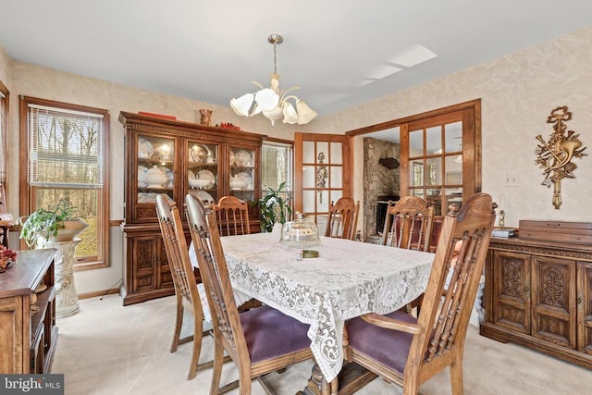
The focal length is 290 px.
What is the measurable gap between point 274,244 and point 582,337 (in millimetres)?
2113

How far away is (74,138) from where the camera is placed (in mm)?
3086

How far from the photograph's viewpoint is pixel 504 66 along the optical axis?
2.68 meters

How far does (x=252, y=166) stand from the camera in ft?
12.9

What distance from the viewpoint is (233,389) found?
162cm

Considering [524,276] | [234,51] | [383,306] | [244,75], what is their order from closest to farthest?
[383,306] < [524,276] < [234,51] < [244,75]

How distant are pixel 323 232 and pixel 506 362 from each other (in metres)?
2.58

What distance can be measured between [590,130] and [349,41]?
2.01 metres

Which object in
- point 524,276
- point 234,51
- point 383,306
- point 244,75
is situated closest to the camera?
point 383,306

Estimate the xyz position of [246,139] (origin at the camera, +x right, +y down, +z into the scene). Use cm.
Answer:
(-65, -77, 380)

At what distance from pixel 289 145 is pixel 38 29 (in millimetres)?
3209

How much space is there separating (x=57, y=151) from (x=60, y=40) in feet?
3.79

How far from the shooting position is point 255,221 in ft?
12.3

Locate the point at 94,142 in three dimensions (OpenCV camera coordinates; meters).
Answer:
(-2.23, -0.61, 3.19)

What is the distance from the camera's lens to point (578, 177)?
2.27 m

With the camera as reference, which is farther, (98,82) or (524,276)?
(98,82)

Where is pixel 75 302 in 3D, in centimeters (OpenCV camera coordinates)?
(-209, 99, 272)

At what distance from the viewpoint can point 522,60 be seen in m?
2.57

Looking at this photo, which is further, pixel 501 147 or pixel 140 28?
pixel 501 147

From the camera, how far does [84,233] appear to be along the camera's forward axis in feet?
10.4

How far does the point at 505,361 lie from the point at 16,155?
14.6ft

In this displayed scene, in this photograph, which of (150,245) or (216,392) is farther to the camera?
(150,245)

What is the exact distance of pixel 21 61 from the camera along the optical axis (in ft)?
9.11
